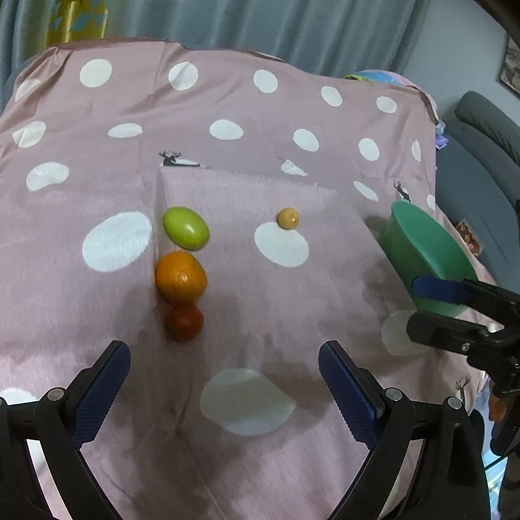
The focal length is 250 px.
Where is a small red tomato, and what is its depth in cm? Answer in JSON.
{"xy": [184, 321], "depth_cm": 17.6}
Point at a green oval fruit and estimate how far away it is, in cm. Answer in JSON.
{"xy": [186, 227], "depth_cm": 22.8}
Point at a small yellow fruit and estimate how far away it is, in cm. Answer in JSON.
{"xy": [288, 218], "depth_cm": 29.1}
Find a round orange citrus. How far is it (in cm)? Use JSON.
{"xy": [181, 276], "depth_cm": 18.1}
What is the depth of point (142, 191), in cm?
24.8
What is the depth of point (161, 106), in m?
0.42
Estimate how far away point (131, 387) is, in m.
0.13
